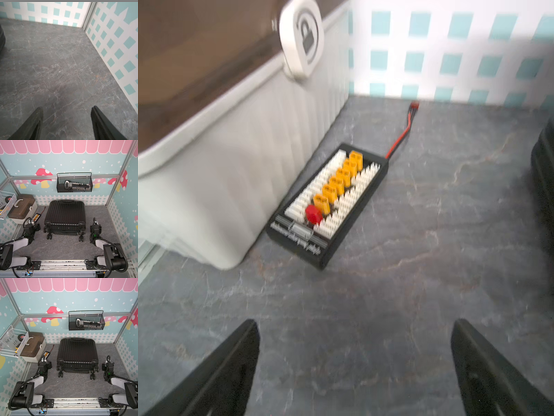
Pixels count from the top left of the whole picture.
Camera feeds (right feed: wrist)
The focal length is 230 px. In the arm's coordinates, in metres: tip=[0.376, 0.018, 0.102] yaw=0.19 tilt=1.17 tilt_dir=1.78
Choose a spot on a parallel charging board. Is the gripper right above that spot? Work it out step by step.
Parallel charging board: at (328, 206)
Where the gripper would land: (355, 368)
Offset right in the picture ~ -0.025 m
Offset up in the picture ~ 0.126 m
Picture right, in the arm's axes = (cos(yaw), sin(yaw)) = (cos(0.19), sin(0.19)) = (0.982, 0.189)
Picture up, in the arm's axes = (-sin(yaw), cos(yaw)) = (-0.189, 0.982)
Move = offset right * picture right + offset up * picture up = -0.025 * (0.982, 0.189) + 0.126 * (-0.189, 0.982) = (-0.048, 0.119) m
Goal = tip + move = (0.376, 0.018) + (-0.048, 0.119) = (0.328, 0.137) m
Length of the move = sqrt((-0.048)**2 + 0.119**2) = 0.128 m
Lined up (within 0.02 m)? 0.128 >= 0.02, so no
